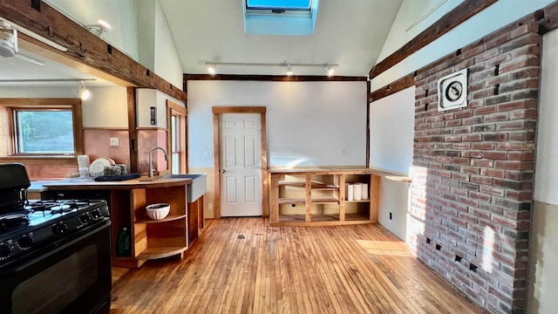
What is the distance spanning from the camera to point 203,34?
364 cm

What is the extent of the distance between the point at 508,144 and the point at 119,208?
3.67 meters

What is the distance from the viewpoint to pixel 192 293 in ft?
7.12

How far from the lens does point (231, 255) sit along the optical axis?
2924mm

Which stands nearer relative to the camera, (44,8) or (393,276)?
(44,8)

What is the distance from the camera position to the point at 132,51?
288 centimetres

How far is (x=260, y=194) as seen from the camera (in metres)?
4.43

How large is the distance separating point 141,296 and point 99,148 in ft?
7.56

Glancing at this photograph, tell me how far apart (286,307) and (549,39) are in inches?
106

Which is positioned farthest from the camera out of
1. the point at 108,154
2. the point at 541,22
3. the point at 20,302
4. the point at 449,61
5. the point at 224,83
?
the point at 224,83

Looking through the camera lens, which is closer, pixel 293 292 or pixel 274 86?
pixel 293 292

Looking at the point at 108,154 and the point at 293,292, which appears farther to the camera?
the point at 108,154

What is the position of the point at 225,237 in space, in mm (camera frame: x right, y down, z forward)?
(-782, 1177, 3473)

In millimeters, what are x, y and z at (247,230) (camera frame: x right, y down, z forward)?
(-503, 1164, 3760)

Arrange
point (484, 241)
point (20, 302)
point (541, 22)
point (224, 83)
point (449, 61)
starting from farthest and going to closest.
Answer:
point (224, 83), point (449, 61), point (484, 241), point (541, 22), point (20, 302)

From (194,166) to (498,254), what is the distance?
411cm

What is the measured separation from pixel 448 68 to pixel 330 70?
1961mm

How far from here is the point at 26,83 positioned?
3.23 metres

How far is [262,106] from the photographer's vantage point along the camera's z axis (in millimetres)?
4340

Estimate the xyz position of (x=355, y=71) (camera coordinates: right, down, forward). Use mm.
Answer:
(1397, -1557, 4359)

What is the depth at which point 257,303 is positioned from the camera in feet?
6.63

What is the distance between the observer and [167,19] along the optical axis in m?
3.41

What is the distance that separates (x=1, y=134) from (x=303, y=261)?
4.63 meters
